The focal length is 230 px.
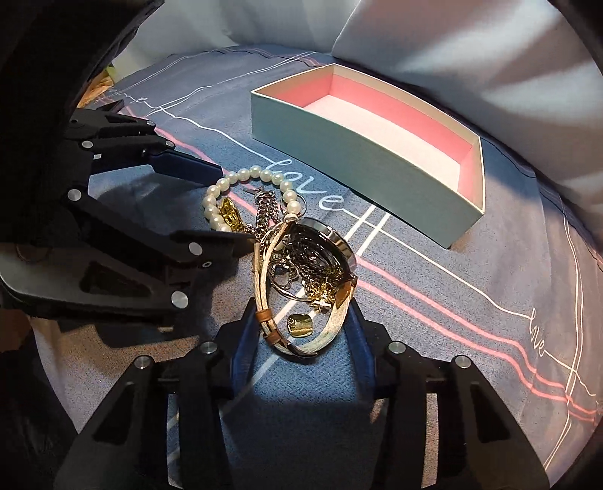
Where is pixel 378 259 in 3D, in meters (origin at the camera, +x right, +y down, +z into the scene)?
(0.052, 0.011, 0.149)

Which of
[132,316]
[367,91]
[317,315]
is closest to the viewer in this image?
[132,316]

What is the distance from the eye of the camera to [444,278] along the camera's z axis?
14.1 centimetres

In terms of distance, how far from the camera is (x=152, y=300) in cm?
6.7

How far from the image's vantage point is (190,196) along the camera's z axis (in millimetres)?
155

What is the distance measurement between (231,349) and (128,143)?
122 millimetres

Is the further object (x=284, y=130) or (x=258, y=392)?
(x=284, y=130)

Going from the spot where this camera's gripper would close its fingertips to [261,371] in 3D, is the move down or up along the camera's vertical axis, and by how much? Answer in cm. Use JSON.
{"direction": "down", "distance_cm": 2.8}

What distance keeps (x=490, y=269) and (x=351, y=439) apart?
167 mm

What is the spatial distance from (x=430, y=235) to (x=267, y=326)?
0.137 m

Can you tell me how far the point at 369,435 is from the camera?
0.084 metres

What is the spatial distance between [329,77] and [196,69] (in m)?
0.319

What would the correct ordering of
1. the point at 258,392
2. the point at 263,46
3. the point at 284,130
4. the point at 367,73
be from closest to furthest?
the point at 258,392
the point at 284,130
the point at 367,73
the point at 263,46

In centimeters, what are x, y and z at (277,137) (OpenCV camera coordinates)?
(-2.0, -9.0, 18.2)

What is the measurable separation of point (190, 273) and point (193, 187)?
9.5cm

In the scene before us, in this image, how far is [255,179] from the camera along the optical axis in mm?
171

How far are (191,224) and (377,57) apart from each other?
15.22 inches

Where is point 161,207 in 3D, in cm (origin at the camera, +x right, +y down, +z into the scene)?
(-10.2, -2.7, 14.6)

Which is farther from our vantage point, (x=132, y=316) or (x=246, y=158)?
(x=246, y=158)

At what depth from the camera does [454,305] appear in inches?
5.08

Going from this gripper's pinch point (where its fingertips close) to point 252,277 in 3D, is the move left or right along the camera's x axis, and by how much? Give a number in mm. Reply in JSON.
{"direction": "left", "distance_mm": 30}

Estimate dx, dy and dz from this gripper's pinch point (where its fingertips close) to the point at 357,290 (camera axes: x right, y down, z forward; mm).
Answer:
(34, -8, 8)

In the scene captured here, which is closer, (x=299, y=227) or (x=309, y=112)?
(x=299, y=227)

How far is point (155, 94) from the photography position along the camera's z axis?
28.2cm

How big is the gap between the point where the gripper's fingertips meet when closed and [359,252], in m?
0.053

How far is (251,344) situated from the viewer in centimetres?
9.2

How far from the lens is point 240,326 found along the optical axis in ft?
0.300
